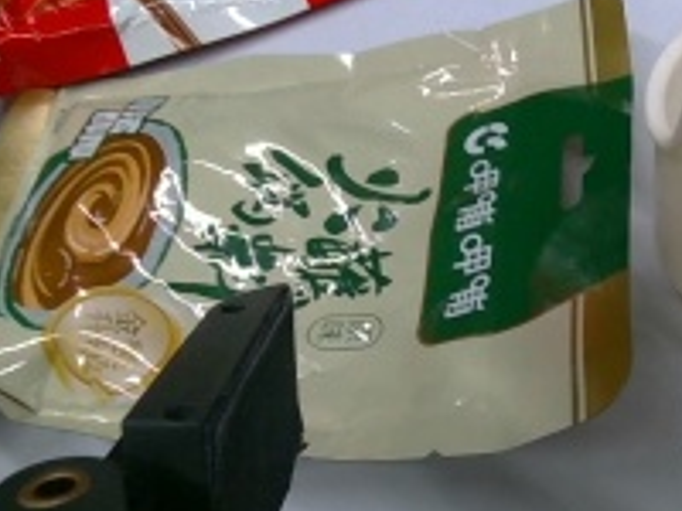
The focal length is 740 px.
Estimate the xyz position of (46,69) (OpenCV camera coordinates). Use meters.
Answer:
(-0.088, -0.056, 0.240)

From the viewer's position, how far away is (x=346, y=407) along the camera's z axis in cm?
15.2

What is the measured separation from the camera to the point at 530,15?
0.207 meters

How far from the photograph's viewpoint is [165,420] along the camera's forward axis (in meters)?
0.070

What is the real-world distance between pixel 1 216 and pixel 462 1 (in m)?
0.145

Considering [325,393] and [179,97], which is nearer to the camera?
[325,393]

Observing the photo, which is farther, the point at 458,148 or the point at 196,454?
the point at 458,148

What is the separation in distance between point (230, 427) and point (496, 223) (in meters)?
0.101

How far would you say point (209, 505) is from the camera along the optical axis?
0.226ft

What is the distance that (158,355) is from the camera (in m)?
0.169

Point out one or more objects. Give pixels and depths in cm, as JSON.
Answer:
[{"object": "flat beige-and-green foil sauce pouch", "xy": [329, 260], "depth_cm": 18.0}]

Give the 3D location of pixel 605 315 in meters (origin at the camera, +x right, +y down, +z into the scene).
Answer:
(0.046, 0.010, 0.124)

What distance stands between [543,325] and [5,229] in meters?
0.151

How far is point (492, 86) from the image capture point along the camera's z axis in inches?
7.95

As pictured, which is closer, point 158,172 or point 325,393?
point 325,393

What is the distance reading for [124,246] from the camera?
7.32 inches

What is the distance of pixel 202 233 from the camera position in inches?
7.41

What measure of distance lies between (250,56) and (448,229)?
101 mm
